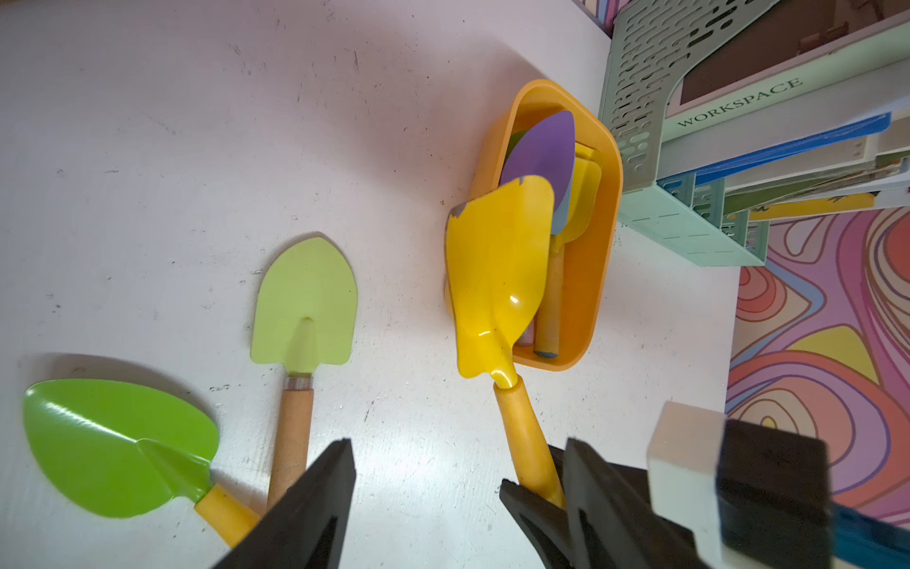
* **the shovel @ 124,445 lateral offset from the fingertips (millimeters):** left by 207
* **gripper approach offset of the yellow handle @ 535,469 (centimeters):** 6
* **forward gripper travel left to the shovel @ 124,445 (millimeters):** 71
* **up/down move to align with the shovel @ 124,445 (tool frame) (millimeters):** down by 88
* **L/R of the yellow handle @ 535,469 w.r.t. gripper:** right
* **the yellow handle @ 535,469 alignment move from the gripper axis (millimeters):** right by 46, then down by 86
